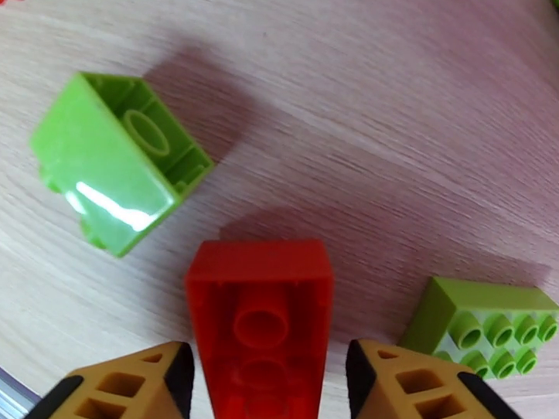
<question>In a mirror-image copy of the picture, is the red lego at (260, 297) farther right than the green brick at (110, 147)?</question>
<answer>No.</answer>
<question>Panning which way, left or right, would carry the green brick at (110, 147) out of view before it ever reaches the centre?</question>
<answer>Right.</answer>
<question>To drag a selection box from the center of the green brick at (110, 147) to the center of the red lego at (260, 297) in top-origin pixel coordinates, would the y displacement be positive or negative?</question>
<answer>Positive.</answer>
